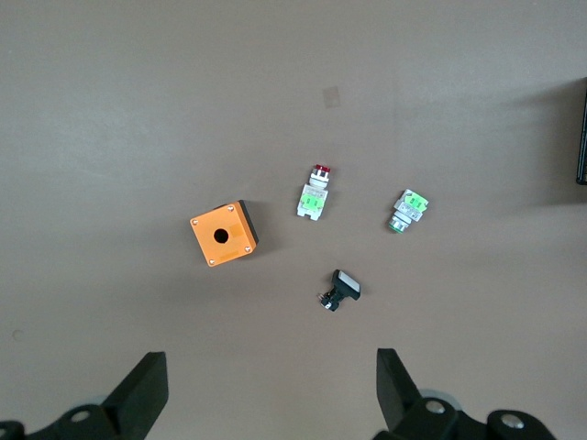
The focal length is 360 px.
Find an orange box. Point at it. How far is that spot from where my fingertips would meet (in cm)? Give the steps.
Where the fingertips would meet: pixel (274, 358), depth ≈ 16.4 cm
Orange box: pixel (225, 233), depth ≈ 52.2 cm
Forward = object depth - fingertip depth = 52.2 - 16.4 = 35.8 cm
Right of the fingertips ≈ -9.4 cm
Down from the fingertips ≈ -4.9 cm
Total distance = √(forward² + right² + down²) = √(35.8² + (-9.4)² + (-4.9)²) = 37.3 cm
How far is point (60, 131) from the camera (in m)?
0.563
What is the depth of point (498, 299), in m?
0.577
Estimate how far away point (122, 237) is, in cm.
58.9
